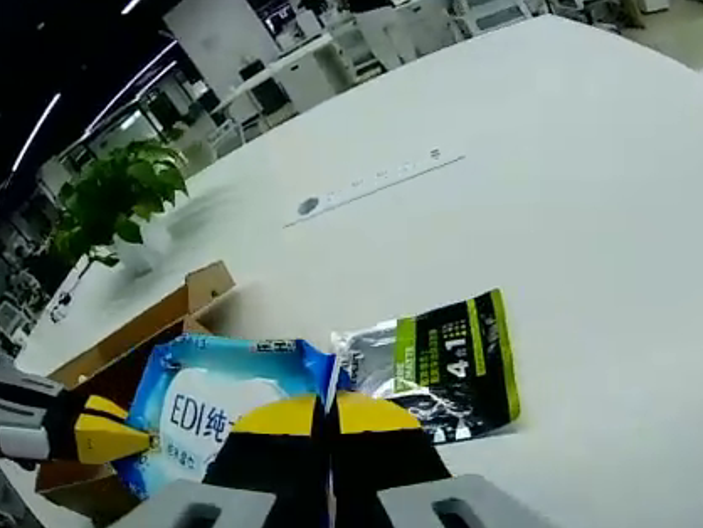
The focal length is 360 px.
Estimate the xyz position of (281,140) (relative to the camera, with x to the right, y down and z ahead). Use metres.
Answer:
(-0.187, -0.335, 0.906)

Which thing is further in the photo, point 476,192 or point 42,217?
point 42,217

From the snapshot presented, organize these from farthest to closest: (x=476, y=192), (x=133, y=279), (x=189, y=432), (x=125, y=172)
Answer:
(x=133, y=279)
(x=125, y=172)
(x=476, y=192)
(x=189, y=432)

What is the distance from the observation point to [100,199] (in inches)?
22.50

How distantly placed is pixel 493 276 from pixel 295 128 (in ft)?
2.62

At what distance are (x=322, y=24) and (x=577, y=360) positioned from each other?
5.49m

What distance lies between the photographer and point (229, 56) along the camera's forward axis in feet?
15.03

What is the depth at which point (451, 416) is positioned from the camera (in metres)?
0.23

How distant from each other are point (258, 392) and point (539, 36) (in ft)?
2.95

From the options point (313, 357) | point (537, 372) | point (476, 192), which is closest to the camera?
point (313, 357)

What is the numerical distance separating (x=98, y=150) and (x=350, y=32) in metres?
4.93

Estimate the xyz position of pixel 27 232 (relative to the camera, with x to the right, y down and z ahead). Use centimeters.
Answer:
(-575.6, -43.5, 434.4)

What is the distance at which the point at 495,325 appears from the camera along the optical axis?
0.26 metres

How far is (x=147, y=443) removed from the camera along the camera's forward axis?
0.546 ft

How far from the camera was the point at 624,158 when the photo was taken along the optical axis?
0.29 metres

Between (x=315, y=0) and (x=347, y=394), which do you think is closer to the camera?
(x=347, y=394)

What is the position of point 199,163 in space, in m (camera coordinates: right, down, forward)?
(-2.138, -1.400, 4.528)

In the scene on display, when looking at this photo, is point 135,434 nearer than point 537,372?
Yes

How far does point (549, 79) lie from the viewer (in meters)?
0.47

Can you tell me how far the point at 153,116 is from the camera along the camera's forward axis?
4899mm

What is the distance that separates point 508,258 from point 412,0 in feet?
9.34

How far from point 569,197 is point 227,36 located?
18.941ft

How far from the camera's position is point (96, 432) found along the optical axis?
146 millimetres
